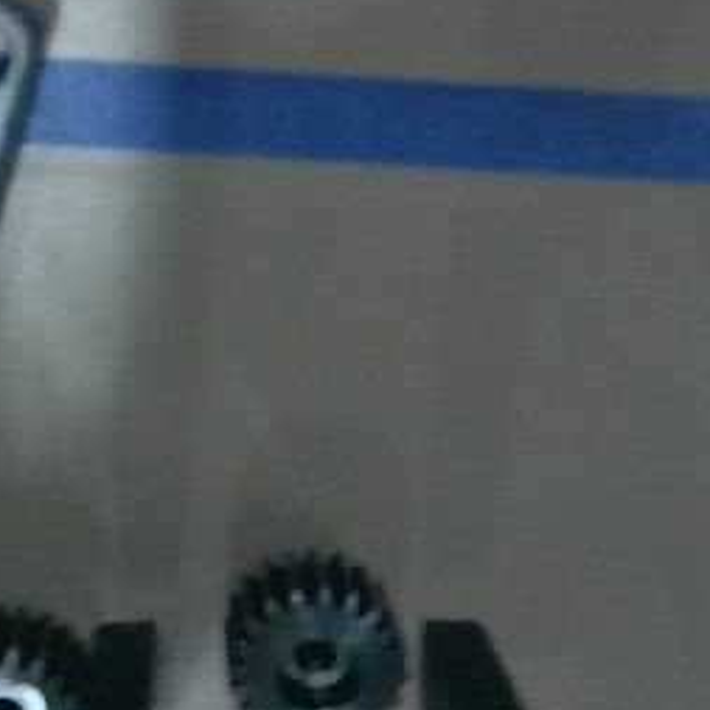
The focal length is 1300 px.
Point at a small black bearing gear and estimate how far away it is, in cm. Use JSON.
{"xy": [312, 638], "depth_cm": 15.5}
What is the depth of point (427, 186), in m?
0.151
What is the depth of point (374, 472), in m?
0.160
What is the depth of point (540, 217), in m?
0.152
